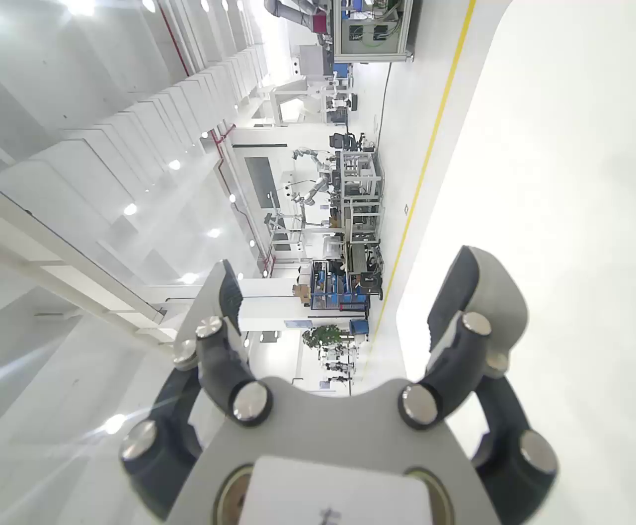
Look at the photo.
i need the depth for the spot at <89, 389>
around 112.0 inches
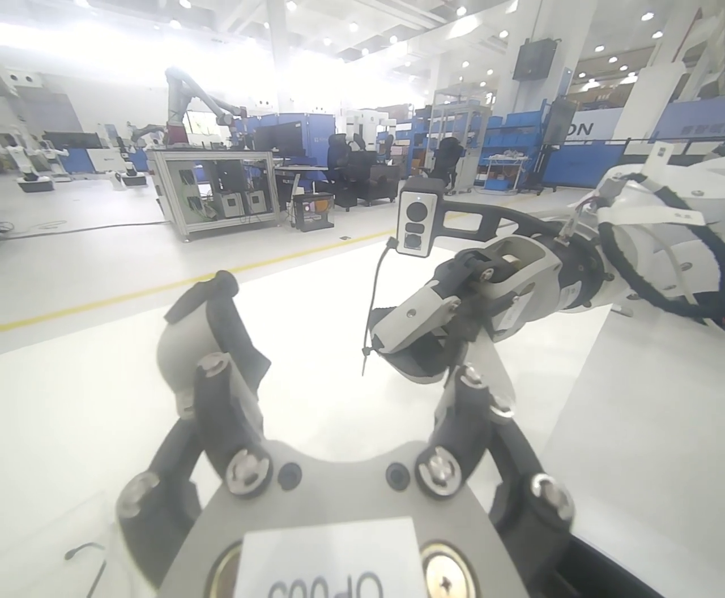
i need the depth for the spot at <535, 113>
around 191.2 inches
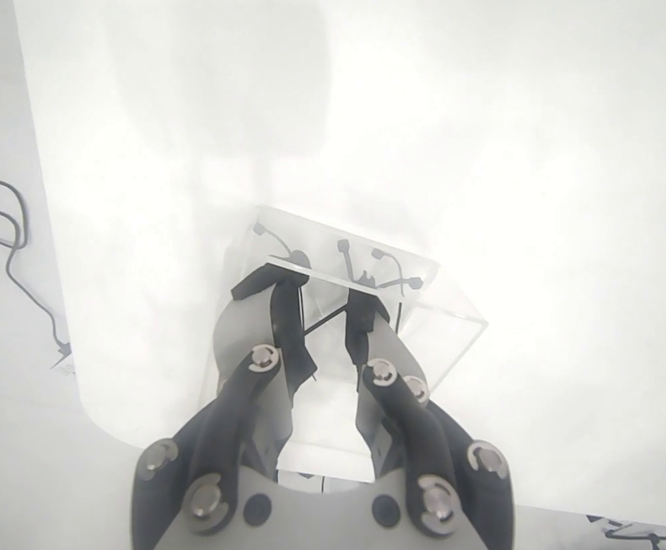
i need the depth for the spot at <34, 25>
around 3.9 inches
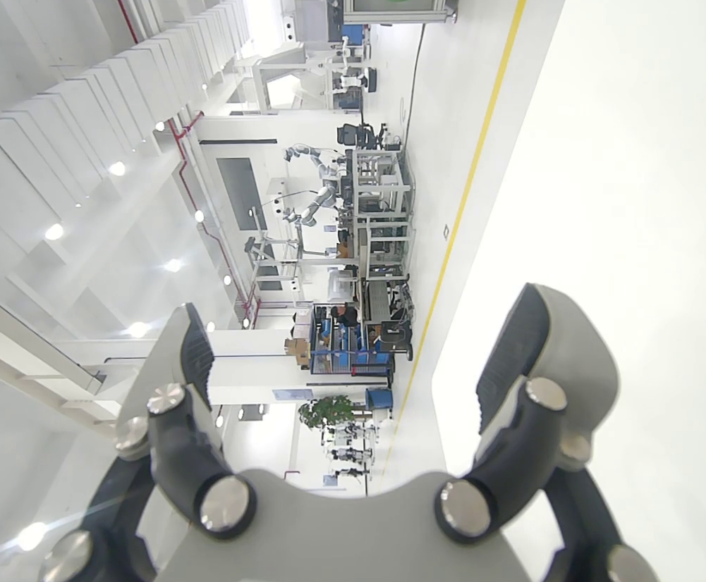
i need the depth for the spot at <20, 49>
around 106.0 inches
